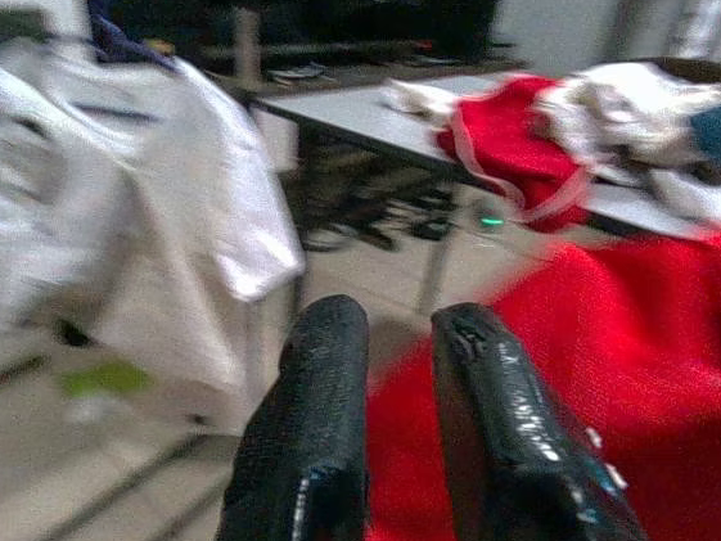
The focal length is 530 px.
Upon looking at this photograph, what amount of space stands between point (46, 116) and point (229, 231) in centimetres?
22.5

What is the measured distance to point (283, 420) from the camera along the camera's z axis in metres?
0.063

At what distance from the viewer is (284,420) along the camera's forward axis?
0.207 feet

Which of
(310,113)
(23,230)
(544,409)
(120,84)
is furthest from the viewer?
(310,113)

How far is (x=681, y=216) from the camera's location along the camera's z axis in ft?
1.928

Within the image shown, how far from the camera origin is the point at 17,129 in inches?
18.75

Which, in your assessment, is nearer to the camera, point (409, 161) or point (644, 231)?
point (644, 231)

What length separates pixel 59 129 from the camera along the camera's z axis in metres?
0.482

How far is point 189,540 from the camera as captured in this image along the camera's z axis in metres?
0.887

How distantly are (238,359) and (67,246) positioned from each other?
0.275 meters

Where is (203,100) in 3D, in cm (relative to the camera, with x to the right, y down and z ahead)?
(-18.5, -19.9, 61.1)

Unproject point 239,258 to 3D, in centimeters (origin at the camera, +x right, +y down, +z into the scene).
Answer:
(-15.0, -1.4, 64.3)

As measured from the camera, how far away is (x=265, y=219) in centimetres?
65.7

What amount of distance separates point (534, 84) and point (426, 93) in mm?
195

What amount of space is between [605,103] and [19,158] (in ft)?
2.028

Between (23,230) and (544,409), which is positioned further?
(23,230)

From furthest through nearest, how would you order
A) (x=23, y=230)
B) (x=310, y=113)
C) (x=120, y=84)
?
1. (x=310, y=113)
2. (x=120, y=84)
3. (x=23, y=230)

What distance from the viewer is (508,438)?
60 millimetres

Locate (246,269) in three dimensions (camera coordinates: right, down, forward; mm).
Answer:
(-144, -1, 649)

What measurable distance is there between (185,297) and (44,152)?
212mm

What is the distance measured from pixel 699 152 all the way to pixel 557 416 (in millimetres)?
662

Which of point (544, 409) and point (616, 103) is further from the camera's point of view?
point (616, 103)

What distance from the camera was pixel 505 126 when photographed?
0.707 meters
